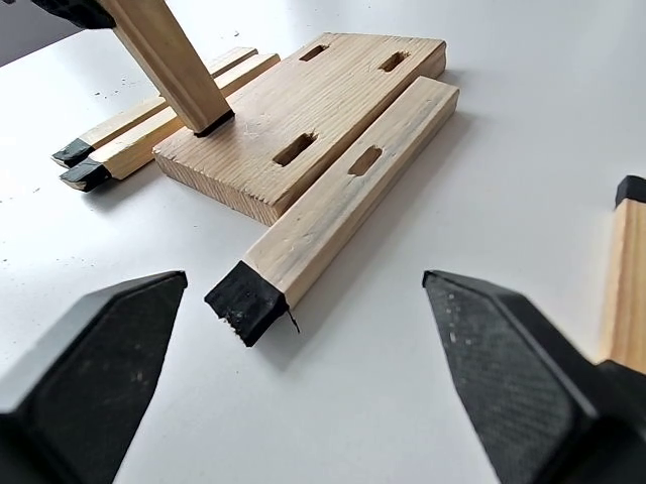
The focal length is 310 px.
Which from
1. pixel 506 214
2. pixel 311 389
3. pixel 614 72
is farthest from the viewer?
pixel 614 72

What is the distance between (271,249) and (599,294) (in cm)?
14.9

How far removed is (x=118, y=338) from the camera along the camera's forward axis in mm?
67

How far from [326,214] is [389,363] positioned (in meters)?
0.08

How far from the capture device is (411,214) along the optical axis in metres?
0.18

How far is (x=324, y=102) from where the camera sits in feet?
0.74

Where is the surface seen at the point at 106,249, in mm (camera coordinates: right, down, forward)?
(-141, -7, 208)

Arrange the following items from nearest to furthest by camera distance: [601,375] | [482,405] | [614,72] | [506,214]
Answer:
[601,375] < [482,405] < [506,214] < [614,72]

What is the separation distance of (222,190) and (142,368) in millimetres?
146

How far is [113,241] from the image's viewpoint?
21.2cm

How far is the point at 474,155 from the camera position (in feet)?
0.65

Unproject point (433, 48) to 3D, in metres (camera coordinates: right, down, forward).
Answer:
(0.093, -0.166, 0.241)

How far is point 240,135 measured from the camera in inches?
8.69

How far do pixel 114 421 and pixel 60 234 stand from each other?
224 mm

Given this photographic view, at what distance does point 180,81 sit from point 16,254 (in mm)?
173

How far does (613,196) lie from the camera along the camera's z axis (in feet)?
0.53

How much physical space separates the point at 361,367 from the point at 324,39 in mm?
305

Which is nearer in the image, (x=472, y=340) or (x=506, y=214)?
(x=472, y=340)

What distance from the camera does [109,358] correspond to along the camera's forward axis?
0.06 m

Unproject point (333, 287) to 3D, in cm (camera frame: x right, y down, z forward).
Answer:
(0.9, 1.5, 15.9)

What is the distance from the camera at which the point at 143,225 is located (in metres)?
0.22

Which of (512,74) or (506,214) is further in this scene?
(512,74)

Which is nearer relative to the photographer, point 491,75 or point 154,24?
point 154,24
